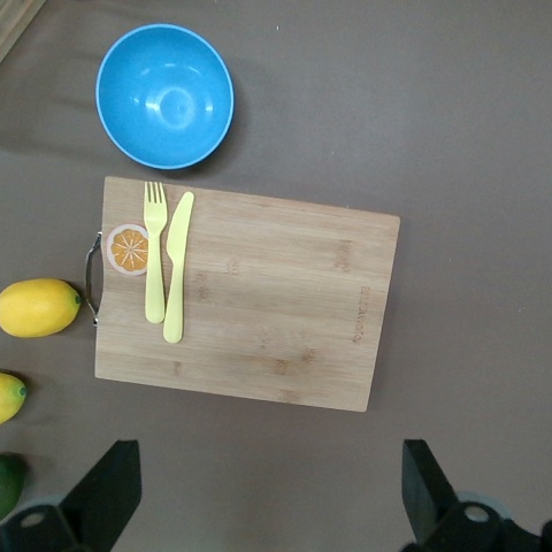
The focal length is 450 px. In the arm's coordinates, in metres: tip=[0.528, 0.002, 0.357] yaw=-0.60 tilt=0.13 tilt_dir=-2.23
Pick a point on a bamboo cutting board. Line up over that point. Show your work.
Bamboo cutting board: at (288, 278)
Spot straight below the gripper: (293, 268)
Offset right in the image: about -0.006 m
Offset up in the image: about -0.011 m
Image right, in the arm's axes = (cos(yaw), sin(yaw)) = (cos(-0.60), sin(-0.60)) = (0.825, -0.565)
Image up, in the arm's axes = (-sin(yaw), cos(yaw)) = (0.565, 0.825)
Move = offset right * image right + offset up * image up = -0.006 * (0.825, -0.565) + (-0.011) * (0.565, 0.825) = (-0.011, -0.006) m
Target = tip + move = (0.528, 0.002) + (-0.011, -0.006) = (0.517, -0.004) m
Length of the move = sqrt((-0.011)^2 + (-0.006)^2) = 0.013 m
Already lined up (within 0.02 m)? 0.013 < 0.02, so yes
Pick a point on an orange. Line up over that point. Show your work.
Orange: at (127, 240)
Spot straight below the gripper: (293, 268)
Offset right in the image: about -0.184 m
Offset up in the image: about 0.035 m
Image right, in the arm's axes = (cos(yaw), sin(yaw)) = (cos(-0.60), sin(-0.60)) = (0.825, -0.565)
Image up, in the arm's axes = (-sin(yaw), cos(yaw)) = (0.565, 0.825)
Move = offset right * image right + offset up * image up = -0.184 * (0.825, -0.565) + 0.035 * (0.565, 0.825) = (-0.132, 0.133) m
Target = tip + move = (0.528, 0.002) + (-0.132, 0.133) = (0.396, 0.135) m
Length of the move = sqrt((-0.132)^2 + 0.133^2) = 0.187 m
Already lined up (within 0.02 m)? 0.187 >= 0.02, so no
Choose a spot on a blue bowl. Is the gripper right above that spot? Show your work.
Blue bowl: at (165, 85)
Spot straight below the gripper: (293, 268)
Offset right in the image: about -0.131 m
Offset up in the image: about 0.199 m
Image right, in the arm's axes = (cos(yaw), sin(yaw)) = (cos(-0.60), sin(-0.60)) = (0.825, -0.565)
Image up, in the arm's axes = (-sin(yaw), cos(yaw)) = (0.565, 0.825)
Move = offset right * image right + offset up * image up = -0.131 * (0.825, -0.565) + 0.199 * (0.565, 0.825) = (0.004, 0.238) m
Target = tip + move = (0.528, 0.002) + (0.004, 0.238) = (0.532, 0.240) m
Length of the move = sqrt(0.004^2 + 0.238^2) = 0.238 m
Lined up (within 0.02 m)? 0.238 >= 0.02, so no
